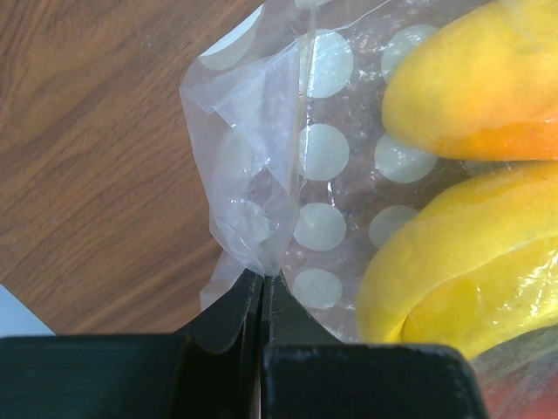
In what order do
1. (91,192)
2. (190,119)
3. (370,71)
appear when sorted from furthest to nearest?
(91,192), (190,119), (370,71)

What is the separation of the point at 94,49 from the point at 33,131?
2.55 inches

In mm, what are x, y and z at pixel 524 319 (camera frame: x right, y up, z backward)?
(81, -36, -113)

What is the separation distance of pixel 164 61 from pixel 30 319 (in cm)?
22.6

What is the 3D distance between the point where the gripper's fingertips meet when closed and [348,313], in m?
0.06

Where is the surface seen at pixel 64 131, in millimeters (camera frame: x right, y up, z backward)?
(-125, 46, -190)

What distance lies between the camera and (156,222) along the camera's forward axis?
20.5 centimetres

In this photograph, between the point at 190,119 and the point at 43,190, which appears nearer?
the point at 190,119

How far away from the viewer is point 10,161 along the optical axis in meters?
0.20

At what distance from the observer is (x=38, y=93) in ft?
0.60

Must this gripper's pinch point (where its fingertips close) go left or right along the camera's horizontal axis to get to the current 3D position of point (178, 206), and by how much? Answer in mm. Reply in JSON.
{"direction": "left", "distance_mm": 54}

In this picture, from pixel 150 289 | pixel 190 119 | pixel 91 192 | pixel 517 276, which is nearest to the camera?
pixel 517 276

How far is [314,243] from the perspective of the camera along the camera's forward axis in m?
0.17

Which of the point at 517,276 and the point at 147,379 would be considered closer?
the point at 147,379

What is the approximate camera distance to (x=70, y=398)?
0.03 meters

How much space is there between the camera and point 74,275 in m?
0.23

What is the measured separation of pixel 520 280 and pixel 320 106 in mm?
104

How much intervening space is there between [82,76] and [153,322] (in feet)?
0.53

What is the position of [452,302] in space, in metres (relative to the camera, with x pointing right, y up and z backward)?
(0.061, -0.033, -0.124)

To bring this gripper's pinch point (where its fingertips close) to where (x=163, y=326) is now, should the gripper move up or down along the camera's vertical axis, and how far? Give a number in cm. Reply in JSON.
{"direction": "down", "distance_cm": 5.6}

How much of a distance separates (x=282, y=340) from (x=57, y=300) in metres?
0.24

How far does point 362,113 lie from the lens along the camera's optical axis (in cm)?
15.4

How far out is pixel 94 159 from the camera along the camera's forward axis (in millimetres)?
194

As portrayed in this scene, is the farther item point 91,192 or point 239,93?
point 91,192

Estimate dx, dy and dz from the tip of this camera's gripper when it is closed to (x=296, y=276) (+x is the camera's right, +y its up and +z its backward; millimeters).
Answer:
(14, -8, -23)

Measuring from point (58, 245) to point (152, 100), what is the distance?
0.12 metres

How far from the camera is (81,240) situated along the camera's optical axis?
0.22 m
